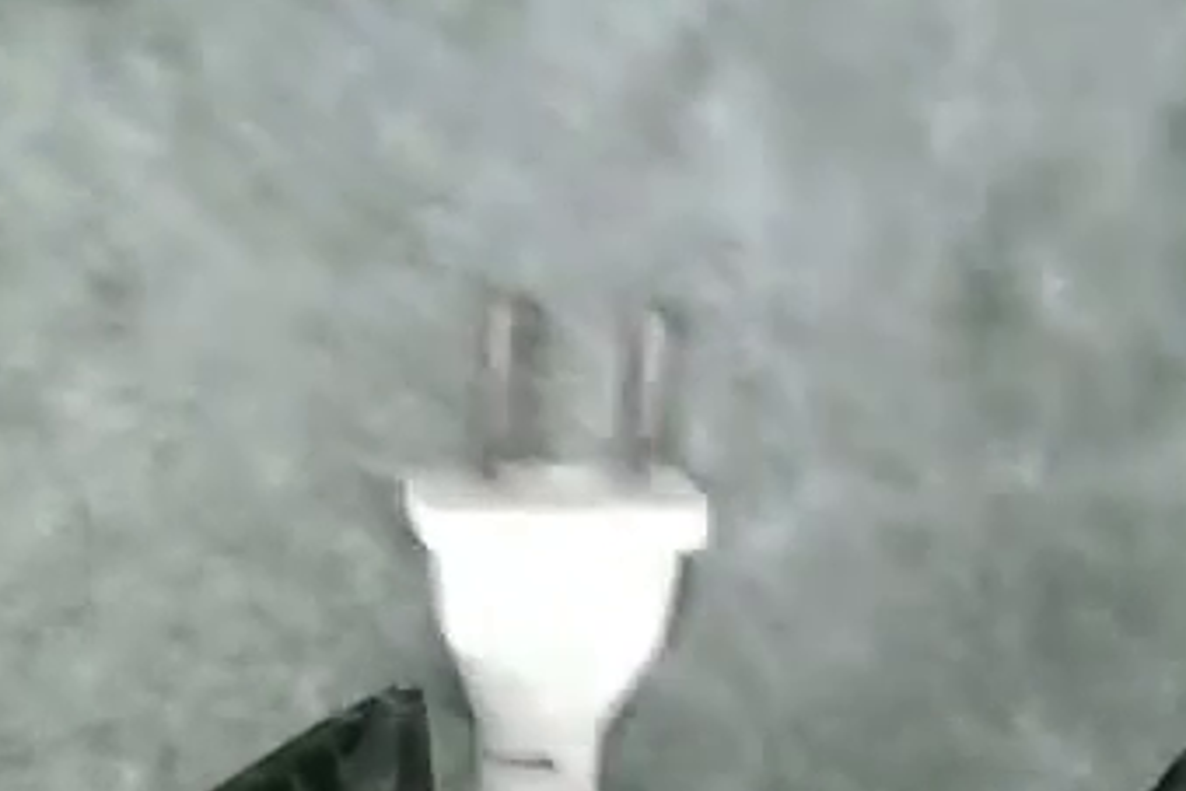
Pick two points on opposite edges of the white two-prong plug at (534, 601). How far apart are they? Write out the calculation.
True size ≈ 2.1 cm
Endpoints: (439, 620), (676, 575)
Size in the image = √((676 − 439)² + (620 − 575)²) = 241 px
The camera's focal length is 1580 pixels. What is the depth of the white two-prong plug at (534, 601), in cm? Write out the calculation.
Distance = focal length × true size ÷ size in the image = 1580 × 2.1 ÷ 241 = 13.8 cm
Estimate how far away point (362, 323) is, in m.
0.13
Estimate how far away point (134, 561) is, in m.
0.14
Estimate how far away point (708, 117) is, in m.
0.14
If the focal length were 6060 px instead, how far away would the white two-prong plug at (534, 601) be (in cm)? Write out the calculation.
Distance = focal length × true size ÷ size in the image = 6060 × 2.1 ÷ 241 = 52.8 cm
